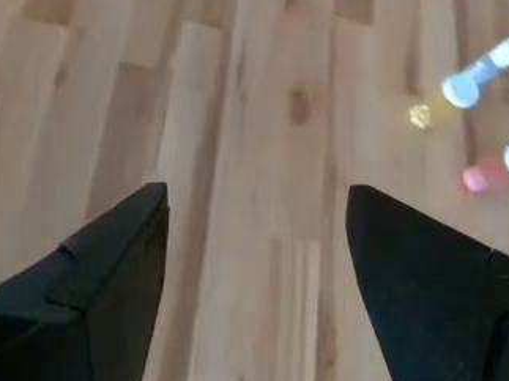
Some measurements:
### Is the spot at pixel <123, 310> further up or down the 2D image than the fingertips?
Down.

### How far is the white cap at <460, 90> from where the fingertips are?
13.4 inches.

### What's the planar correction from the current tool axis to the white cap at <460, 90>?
6.9 inches right, 2.3 inches down.

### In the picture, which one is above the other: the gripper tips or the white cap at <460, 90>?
The white cap at <460, 90>.

